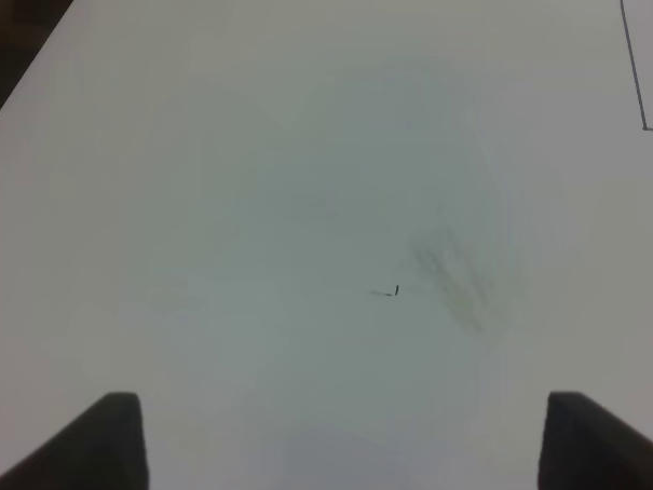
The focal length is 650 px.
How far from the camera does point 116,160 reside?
459 mm

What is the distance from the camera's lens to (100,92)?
49.6 cm

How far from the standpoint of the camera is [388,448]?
0.356 metres

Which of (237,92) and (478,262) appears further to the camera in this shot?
(237,92)

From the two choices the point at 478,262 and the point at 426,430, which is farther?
the point at 478,262

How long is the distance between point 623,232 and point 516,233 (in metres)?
0.072

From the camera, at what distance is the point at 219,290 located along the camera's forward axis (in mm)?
405

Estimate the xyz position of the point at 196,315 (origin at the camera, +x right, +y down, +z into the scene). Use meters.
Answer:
(-0.078, 0.043, 0.395)

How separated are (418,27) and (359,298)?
26.8 cm

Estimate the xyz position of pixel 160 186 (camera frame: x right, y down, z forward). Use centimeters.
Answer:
(-11.3, -4.0, 44.8)

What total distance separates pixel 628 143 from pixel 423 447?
286 mm

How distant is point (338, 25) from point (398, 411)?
13.18 inches

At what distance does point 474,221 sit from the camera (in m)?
0.444

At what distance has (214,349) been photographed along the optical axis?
383 millimetres

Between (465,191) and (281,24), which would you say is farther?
(281,24)

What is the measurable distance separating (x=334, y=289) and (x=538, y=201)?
0.160 metres

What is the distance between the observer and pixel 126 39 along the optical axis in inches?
20.89

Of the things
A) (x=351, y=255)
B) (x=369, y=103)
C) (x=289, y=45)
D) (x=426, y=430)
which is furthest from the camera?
(x=289, y=45)

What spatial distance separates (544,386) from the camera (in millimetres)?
380

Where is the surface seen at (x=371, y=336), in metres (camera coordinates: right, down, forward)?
(0.027, 0.055, 0.393)

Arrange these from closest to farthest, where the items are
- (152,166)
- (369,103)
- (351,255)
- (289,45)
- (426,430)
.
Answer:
(426,430) → (351,255) → (152,166) → (369,103) → (289,45)

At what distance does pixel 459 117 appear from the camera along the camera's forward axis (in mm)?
499

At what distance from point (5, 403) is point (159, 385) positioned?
0.267ft
